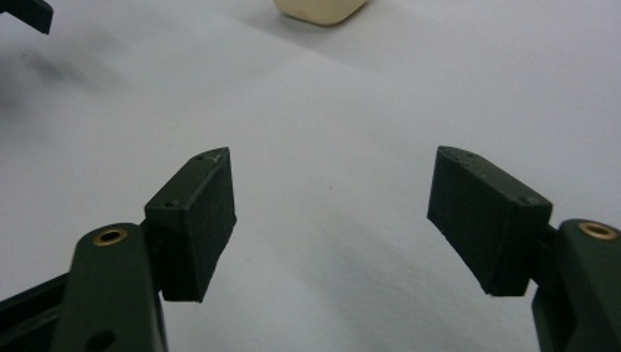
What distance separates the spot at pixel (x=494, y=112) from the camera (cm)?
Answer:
20.0 centimeters.
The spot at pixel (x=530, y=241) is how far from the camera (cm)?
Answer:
The depth is 7.3 centimeters.
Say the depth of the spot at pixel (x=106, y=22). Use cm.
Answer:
It's roughly 36.4 centimeters from the lens.
